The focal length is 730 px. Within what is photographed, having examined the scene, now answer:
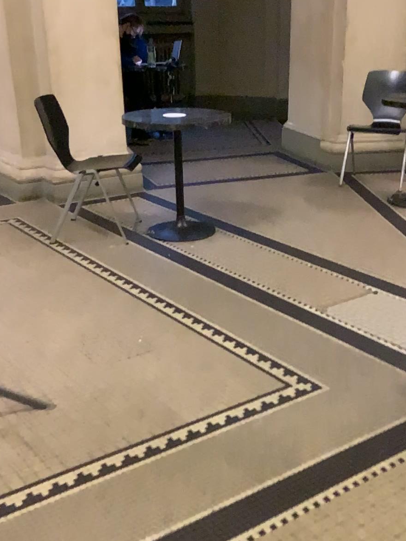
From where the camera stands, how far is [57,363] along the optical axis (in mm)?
2967

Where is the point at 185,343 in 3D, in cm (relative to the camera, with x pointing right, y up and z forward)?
(-7, -31, 312)

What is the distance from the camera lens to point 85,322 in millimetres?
3352

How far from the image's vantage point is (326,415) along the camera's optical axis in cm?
254

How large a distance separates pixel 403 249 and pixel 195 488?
2.42m

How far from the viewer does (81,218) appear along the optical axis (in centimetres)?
489

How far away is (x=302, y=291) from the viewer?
362cm

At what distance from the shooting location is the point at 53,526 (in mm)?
2024

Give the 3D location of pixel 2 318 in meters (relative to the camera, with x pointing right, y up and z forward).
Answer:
(-0.92, -0.22, 3.41)

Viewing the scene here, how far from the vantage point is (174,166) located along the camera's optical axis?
455cm

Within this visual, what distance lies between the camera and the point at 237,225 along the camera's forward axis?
4715 millimetres

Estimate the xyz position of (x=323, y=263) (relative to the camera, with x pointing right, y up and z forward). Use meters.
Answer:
(0.66, 0.04, 3.98)

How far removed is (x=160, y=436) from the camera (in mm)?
2454
